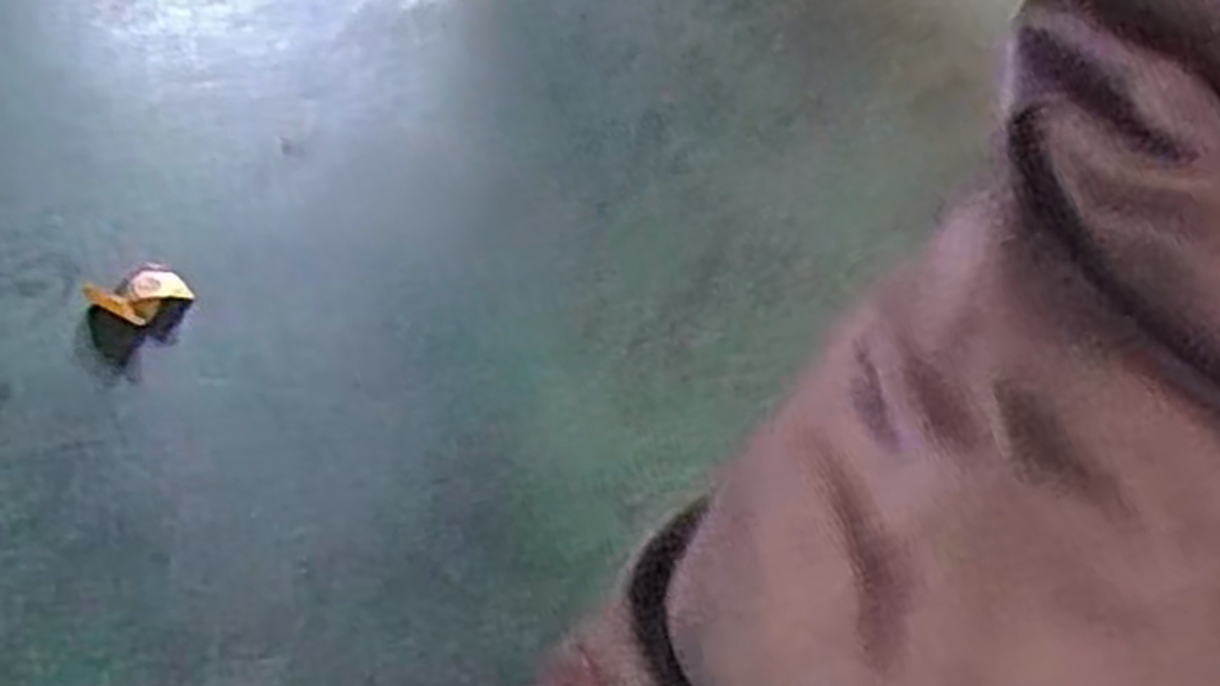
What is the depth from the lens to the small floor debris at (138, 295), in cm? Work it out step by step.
Edges: (91, 304), (180, 277)
Actual span across the line of sight ≈ 2.7 cm
Span in the image = sqrt((180 - 91)^2 + (304 - 277)^2) = 93 px
Focal length ≈ 1290 px
Distance from the camera = focal length * actual span / span in the image = 1290 * 2.7 / 93 = 37.5 cm
